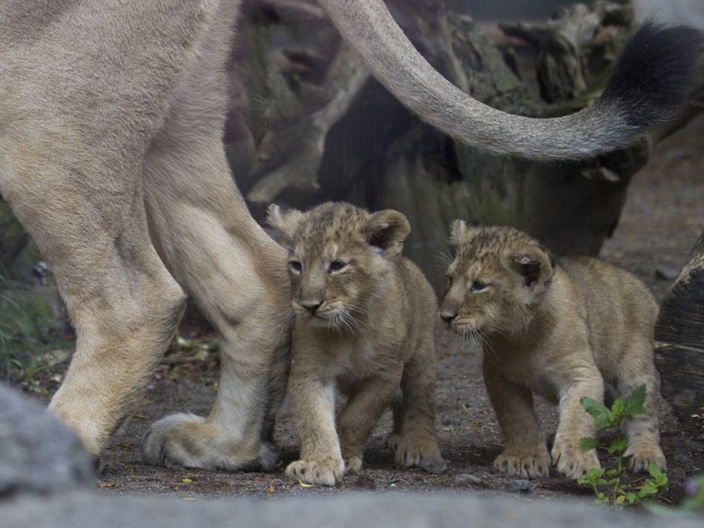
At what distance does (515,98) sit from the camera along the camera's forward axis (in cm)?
1373

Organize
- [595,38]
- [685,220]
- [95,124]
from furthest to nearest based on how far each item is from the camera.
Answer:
[685,220], [595,38], [95,124]

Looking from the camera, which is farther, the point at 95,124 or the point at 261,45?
the point at 261,45

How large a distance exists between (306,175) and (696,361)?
6.29 m

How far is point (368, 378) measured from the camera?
762cm

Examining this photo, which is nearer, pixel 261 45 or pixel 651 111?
pixel 651 111

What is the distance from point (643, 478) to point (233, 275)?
223 cm

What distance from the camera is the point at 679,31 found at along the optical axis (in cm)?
732

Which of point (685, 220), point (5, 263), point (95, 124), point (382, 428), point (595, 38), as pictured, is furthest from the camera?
point (685, 220)

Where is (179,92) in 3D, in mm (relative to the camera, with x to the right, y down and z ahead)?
(-801, -795, 7483)

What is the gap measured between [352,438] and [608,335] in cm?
154

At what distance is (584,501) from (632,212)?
60.7 ft

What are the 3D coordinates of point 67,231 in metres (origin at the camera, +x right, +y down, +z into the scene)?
(-1.22, -0.14, 6.90)

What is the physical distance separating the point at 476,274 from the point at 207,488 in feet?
5.43

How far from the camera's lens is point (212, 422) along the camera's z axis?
25.9 ft

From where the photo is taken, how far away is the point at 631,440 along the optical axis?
8.08m

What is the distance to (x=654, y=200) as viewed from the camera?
26.0m

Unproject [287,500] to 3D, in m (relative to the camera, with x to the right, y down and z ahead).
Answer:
(-0.13, 0.47, 3.19)

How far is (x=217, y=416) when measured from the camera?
7.93 meters

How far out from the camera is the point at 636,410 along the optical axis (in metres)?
6.48

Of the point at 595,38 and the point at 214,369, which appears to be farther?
the point at 595,38

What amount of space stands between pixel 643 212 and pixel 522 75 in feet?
30.9

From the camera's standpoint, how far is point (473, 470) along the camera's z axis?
25.0 feet
